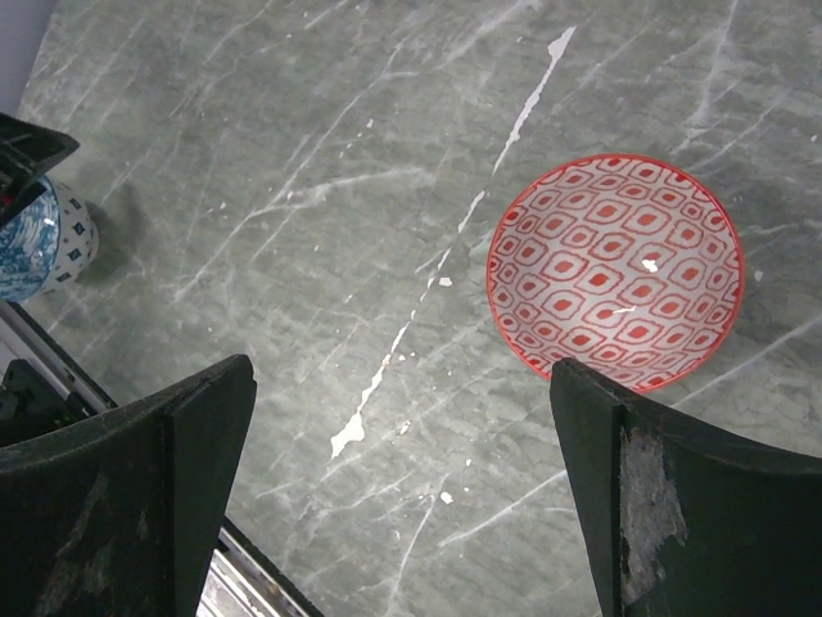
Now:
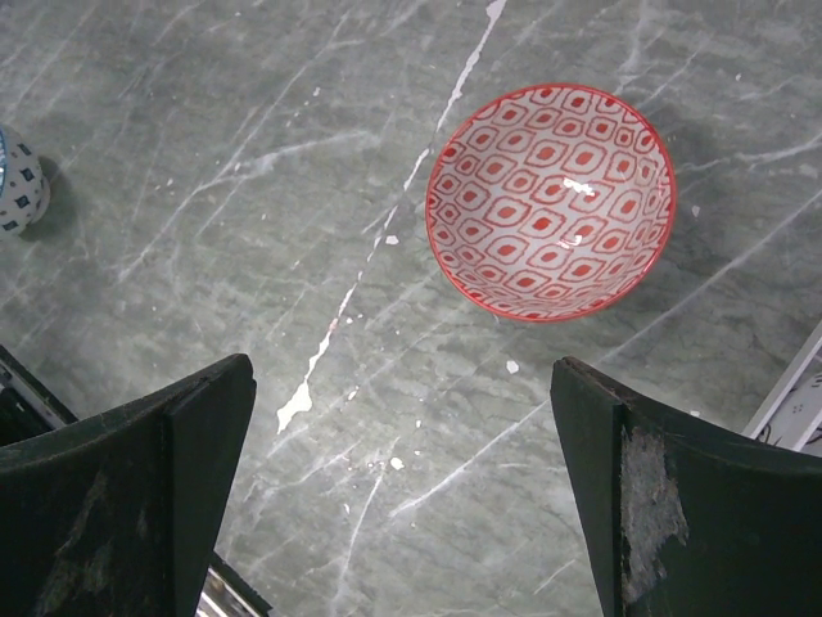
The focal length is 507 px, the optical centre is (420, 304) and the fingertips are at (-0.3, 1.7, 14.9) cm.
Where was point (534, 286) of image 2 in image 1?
[589, 344]
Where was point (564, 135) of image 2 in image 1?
[628, 197]
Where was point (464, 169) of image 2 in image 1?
[524, 228]
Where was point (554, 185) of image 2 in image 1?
[613, 242]
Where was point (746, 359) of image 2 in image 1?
[801, 429]
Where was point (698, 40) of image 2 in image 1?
[772, 95]
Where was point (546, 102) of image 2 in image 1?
[613, 169]
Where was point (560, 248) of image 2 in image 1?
[617, 306]
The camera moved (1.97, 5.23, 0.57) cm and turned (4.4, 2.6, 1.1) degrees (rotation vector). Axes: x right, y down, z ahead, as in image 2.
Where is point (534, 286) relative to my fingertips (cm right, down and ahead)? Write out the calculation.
Match in image 1: (589, 344)
Lens distortion: small
With the camera's turn undone = (589, 344) rotated by (-4.4, -2.6, -1.1) degrees = (566, 380)
Shift in y = 380 − 286 = 94 px
Pixels from centre = 380 − 304 = 76 px
Depth = (focal length × move down − pixels from centre × move ahead) / shift = (507 × 5.23 − 76 × 0.57) / 94 = (2651.61 − 43.32) / 94 = 2608.29 / 94 = 27.7 cm
Right of the camera = (x − centre x) × depth / focal length = (534 − 420) × 27.7 / 507 = 6.2 cm
Down from the camera = (y − centre y) × depth / focal length = (286 − 304) × 27.7 / 507 = -1.0 cm
From the fingertips = (right, down, depth) − fingertips = (6.2, -1.0, 27.7) − (-0.3, 1.7, 14.9) = (6.5, -2.7, 12.8) cm
Would the fingertips close on that exact spot? no
